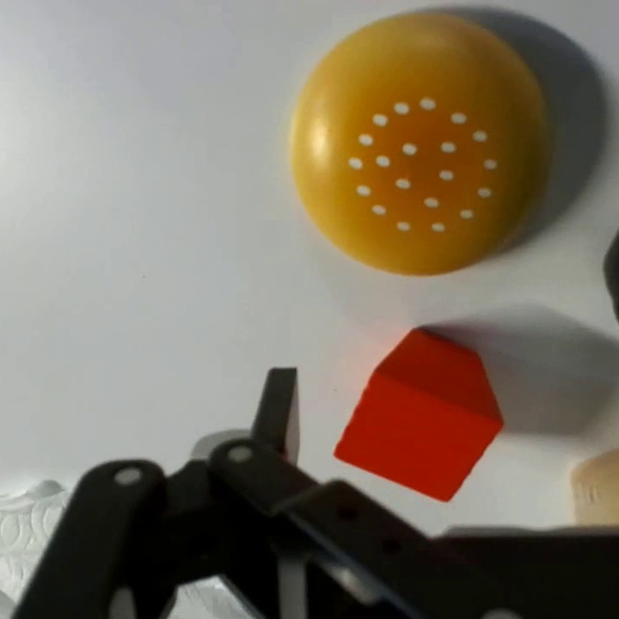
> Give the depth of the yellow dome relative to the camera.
The yellow dome sits about 15.5 centimeters away.
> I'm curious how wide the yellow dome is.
I'd estimate 6.7 centimeters.
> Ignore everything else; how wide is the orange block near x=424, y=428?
Looks like 3.8 centimeters.
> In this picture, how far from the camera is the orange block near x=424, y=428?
Somewhere near 18.1 centimeters.
